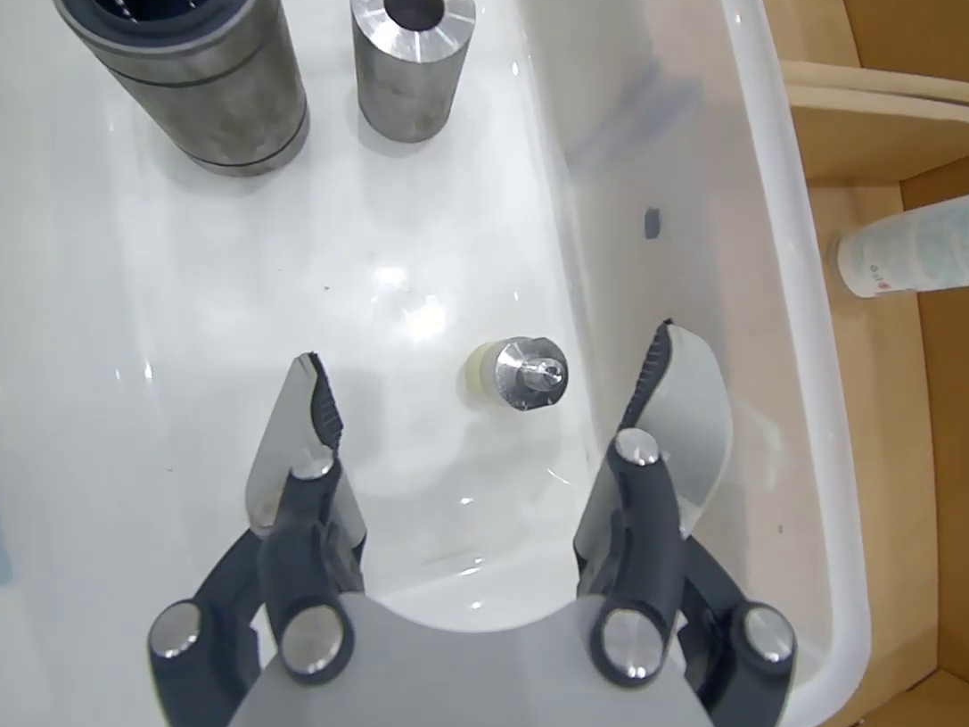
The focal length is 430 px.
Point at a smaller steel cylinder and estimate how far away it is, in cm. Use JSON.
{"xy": [414, 42], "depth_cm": 12.7}
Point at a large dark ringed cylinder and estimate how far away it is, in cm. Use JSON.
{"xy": [183, 37], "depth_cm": 9.5}
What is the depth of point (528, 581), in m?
0.18
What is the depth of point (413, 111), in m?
0.15
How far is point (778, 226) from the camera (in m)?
0.10
